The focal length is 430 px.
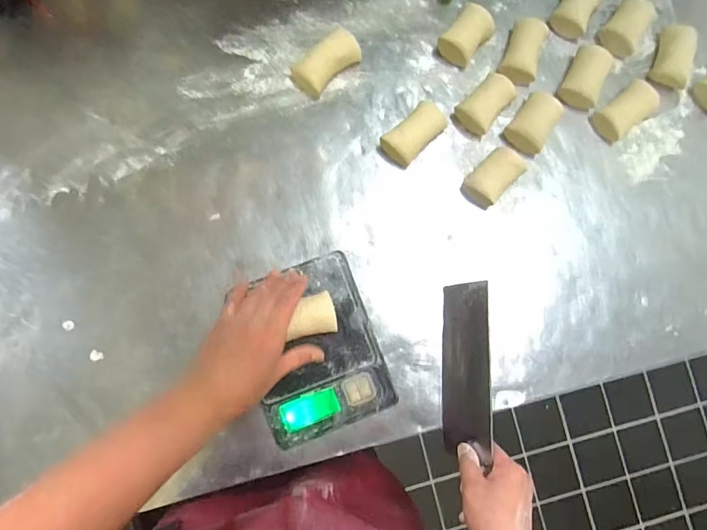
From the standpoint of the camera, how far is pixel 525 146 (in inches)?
22.02

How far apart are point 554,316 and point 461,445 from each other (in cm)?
21.4

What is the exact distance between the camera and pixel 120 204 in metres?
0.572

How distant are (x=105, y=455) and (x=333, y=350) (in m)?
0.239

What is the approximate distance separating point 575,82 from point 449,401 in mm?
458

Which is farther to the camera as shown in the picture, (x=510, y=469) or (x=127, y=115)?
(x=127, y=115)

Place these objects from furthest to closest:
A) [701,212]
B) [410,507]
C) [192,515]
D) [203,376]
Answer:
[410,507]
[701,212]
[192,515]
[203,376]

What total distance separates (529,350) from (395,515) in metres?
0.286

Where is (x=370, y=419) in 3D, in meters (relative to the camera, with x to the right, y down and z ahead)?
(0.023, 0.195, 0.537)

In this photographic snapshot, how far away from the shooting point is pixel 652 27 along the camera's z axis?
582mm

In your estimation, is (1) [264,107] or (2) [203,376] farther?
(1) [264,107]

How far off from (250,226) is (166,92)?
20.8 centimetres

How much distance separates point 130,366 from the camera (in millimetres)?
539

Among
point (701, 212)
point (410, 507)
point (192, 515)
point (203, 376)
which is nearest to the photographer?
point (203, 376)

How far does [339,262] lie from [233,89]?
0.909 feet

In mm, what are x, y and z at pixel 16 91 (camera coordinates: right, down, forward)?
(-424, -220, 585)

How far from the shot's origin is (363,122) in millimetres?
581

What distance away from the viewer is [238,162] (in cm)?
57.3

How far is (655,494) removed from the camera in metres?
1.167

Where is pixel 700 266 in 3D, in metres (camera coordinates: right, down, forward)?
(0.483, 0.002, 0.554)

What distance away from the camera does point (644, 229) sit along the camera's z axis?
1.827 ft

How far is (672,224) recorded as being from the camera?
562mm

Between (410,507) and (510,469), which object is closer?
(510,469)
